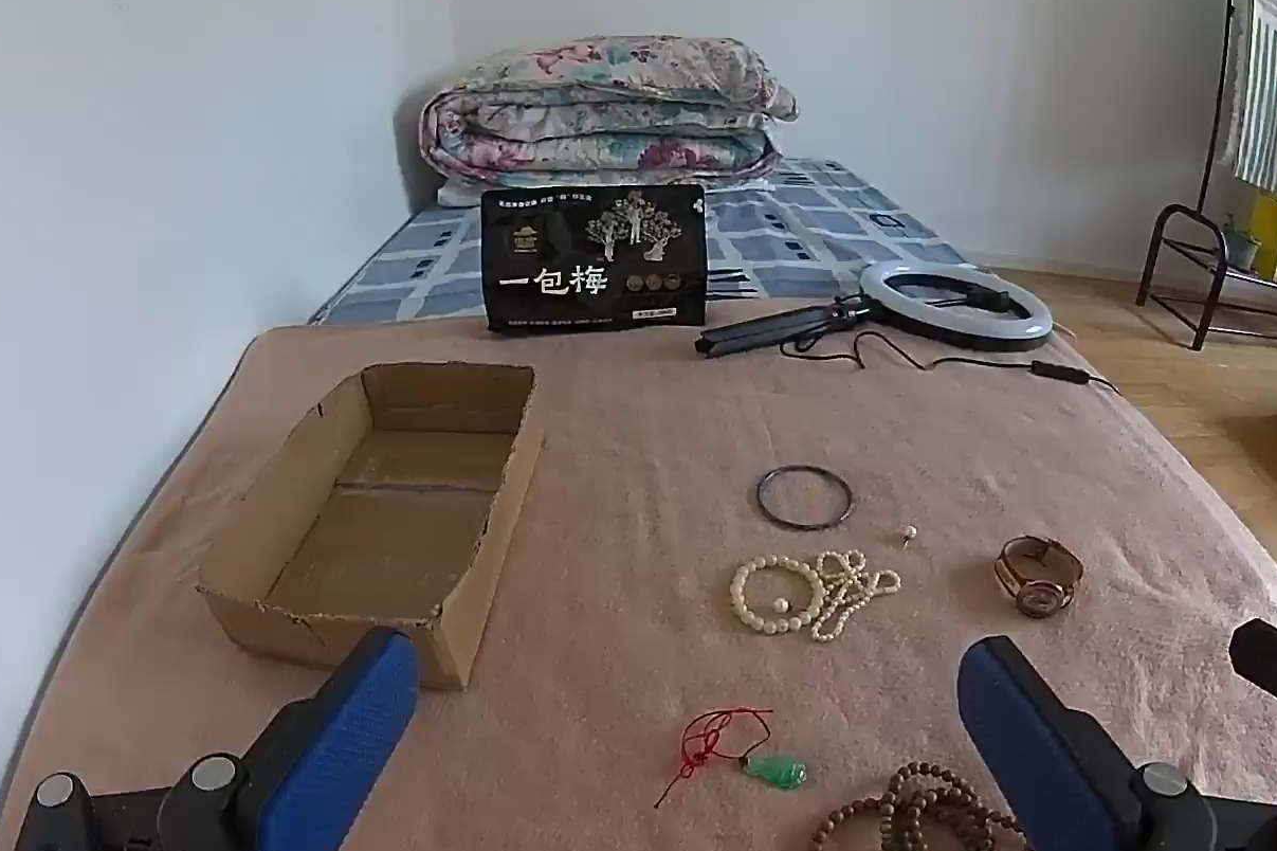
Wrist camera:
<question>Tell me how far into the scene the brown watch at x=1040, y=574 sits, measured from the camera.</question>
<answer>0.395m</answer>
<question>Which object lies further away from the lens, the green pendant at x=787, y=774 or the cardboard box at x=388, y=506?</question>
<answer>the cardboard box</answer>
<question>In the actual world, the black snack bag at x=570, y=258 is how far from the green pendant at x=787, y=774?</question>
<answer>0.533m</answer>
